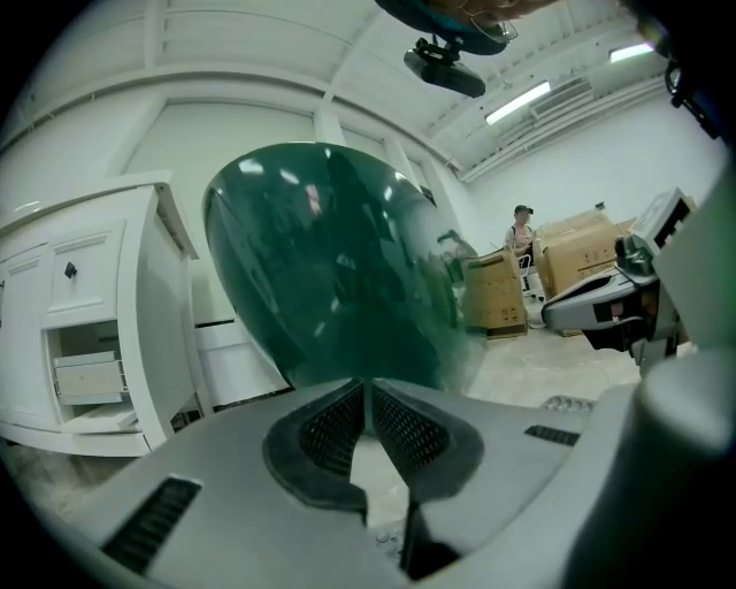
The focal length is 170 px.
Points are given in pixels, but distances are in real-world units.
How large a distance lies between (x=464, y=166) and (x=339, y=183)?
3590 millimetres

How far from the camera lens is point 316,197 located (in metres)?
0.197

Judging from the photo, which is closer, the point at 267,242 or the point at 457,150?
the point at 267,242

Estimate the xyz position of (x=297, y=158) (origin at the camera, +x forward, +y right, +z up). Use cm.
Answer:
(18.4, -9.3, 18.1)

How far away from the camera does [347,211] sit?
208 millimetres

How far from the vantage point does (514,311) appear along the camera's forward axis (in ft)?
2.896

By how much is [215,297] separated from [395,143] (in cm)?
240.8

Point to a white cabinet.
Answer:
(81, 335)

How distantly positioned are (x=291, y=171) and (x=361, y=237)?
5.10 inches

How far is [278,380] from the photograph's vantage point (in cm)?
69.5

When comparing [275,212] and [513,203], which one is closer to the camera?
[275,212]

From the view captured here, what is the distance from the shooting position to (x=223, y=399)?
0.547 metres

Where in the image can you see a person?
(523, 231)

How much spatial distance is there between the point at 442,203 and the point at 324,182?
111.62 inches

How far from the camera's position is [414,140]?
185.8 centimetres

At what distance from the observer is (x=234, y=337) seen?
638 millimetres

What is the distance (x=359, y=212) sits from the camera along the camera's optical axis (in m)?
0.210

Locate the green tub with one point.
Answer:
(335,277)

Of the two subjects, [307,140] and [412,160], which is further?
[412,160]

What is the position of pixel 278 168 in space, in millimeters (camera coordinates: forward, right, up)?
(190, -121, 173)
